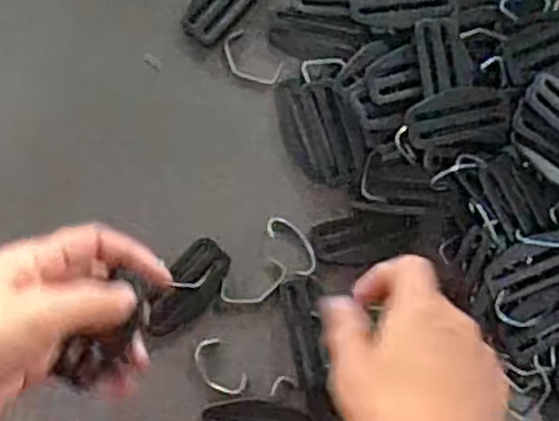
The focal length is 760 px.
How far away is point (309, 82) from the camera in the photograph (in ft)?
1.418

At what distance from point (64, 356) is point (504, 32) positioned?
0.296 m

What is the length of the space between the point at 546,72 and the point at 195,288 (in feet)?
0.748

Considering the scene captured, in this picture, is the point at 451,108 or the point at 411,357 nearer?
the point at 411,357

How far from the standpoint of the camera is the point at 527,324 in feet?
1.380

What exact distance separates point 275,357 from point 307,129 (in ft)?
0.422

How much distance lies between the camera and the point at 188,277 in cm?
40.9

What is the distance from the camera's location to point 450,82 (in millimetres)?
424

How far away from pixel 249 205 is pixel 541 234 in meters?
0.160

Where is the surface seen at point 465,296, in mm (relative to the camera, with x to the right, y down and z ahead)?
(101, 47, 418)

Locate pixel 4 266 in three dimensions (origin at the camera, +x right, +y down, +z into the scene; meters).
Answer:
(-0.115, 0.023, 0.309)

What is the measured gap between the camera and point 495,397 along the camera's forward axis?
0.343 meters

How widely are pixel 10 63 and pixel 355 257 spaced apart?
0.740 feet

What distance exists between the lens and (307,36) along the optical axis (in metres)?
0.435

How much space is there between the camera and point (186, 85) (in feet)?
1.426

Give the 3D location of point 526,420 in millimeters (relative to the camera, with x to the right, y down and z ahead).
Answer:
(136, 115, 422)

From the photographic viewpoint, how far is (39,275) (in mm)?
319

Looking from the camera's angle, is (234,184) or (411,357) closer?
(411,357)

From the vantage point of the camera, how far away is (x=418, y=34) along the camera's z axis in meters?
0.433

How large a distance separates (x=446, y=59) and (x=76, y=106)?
0.211 meters

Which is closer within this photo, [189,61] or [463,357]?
[463,357]
